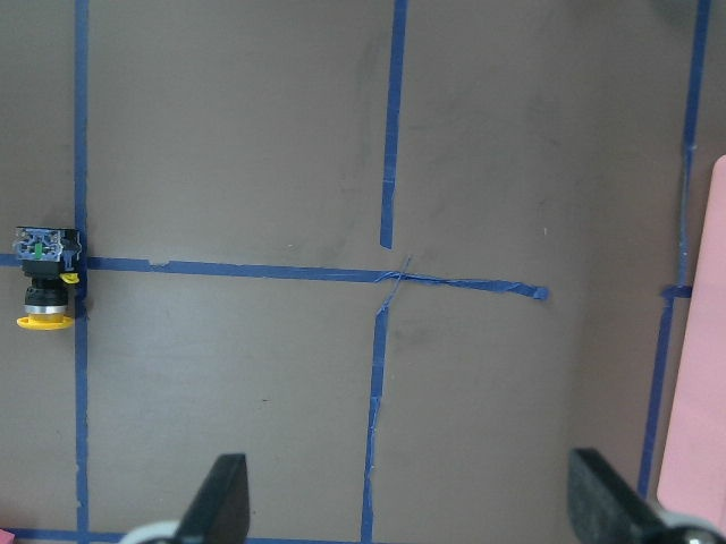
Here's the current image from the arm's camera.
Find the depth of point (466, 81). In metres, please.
0.407 metres

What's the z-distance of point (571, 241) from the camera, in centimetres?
42.3 centimetres

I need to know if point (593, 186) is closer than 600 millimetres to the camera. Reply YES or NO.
YES

